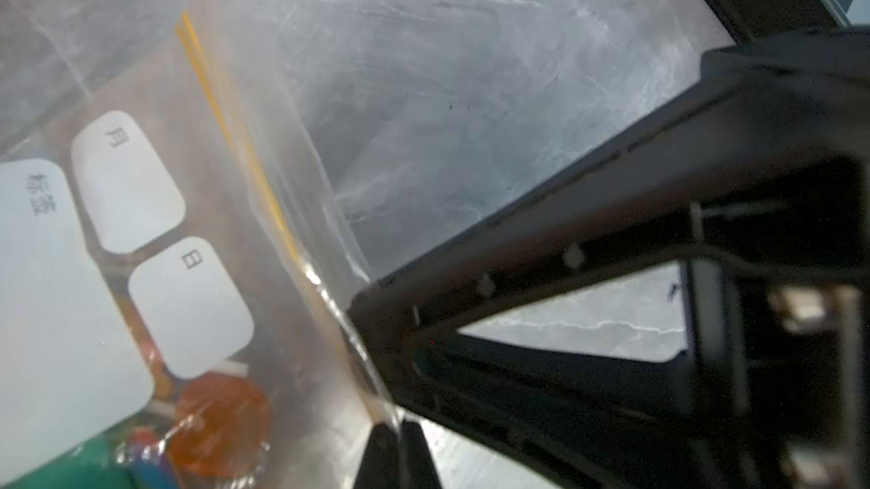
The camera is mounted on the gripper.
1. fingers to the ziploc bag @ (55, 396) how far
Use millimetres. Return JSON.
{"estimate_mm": 66}
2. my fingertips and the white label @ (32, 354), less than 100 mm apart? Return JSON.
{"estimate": true}
